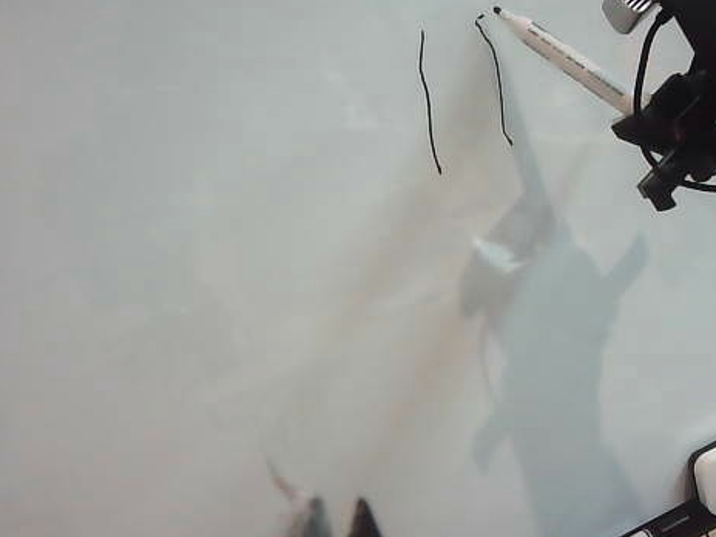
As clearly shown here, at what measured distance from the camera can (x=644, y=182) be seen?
1.209 ft

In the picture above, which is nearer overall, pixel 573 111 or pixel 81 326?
pixel 81 326

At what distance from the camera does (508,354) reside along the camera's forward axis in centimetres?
56.9

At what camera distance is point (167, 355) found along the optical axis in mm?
498

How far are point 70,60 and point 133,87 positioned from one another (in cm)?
3.8

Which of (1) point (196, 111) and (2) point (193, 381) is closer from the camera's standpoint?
(1) point (196, 111)

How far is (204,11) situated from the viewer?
45.3 cm

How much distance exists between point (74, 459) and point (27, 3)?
296 millimetres

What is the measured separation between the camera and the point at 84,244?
0.468 m

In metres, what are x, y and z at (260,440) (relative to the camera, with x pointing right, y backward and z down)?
(-0.072, -0.530, 0.127)

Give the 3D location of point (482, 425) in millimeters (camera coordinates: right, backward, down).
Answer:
(103, -577, 129)

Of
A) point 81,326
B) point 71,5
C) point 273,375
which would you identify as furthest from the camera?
point 273,375

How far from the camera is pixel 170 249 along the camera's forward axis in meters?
0.482

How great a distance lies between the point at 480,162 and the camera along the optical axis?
20.67 inches

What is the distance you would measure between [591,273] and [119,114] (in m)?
0.379

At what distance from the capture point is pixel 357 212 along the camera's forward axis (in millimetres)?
509

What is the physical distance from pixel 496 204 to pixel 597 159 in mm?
95

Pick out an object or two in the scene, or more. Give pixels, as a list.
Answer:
- marker pen [562,57]
